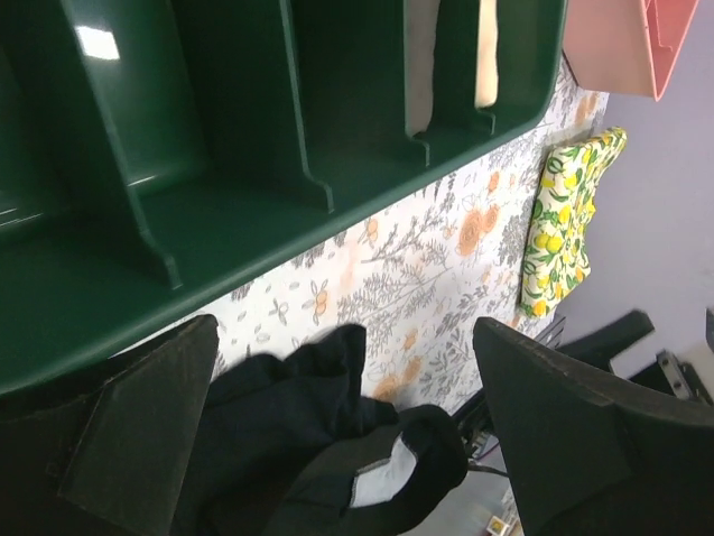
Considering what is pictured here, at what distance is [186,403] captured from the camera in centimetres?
12.2

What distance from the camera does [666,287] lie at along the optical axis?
68.7 centimetres

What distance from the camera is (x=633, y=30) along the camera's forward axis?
372 millimetres

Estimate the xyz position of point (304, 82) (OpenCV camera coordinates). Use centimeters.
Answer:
(-2.5, -8.9, 21.0)

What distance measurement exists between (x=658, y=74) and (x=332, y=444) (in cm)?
51.8

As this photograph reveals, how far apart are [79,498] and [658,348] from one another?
844 millimetres

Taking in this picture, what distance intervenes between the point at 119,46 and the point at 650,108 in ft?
2.35

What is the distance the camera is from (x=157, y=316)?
4.58 inches

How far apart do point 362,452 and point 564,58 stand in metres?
0.44

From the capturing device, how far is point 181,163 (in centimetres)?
18.3

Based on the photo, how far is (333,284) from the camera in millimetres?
288

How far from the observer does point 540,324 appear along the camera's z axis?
0.71 metres

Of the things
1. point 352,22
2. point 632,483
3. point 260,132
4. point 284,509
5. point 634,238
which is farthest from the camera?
point 634,238

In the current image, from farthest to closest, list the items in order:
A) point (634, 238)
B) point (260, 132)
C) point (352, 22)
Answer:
point (634, 238) → point (352, 22) → point (260, 132)

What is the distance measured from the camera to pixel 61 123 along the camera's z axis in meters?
0.12

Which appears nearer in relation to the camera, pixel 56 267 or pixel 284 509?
pixel 56 267

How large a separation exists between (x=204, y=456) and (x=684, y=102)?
0.74 m

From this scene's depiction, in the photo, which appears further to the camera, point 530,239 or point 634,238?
point 634,238

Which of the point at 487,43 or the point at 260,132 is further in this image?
the point at 487,43

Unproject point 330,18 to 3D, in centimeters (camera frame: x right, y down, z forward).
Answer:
(-1.2, -10.6, 18.6)

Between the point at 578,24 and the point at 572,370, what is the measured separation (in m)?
0.41

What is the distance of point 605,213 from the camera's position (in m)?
0.71

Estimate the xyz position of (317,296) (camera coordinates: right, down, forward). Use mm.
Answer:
(-25, 18, 280)
